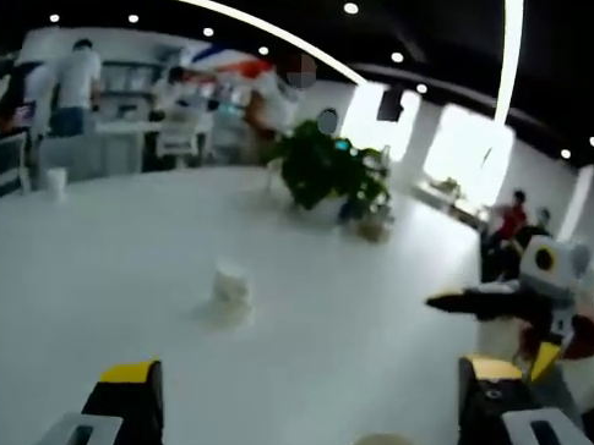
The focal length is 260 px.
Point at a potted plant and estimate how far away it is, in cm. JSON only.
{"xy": [323, 168], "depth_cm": 66.6}
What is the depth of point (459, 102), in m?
3.795
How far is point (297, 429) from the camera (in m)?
0.249
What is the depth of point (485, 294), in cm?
24.3
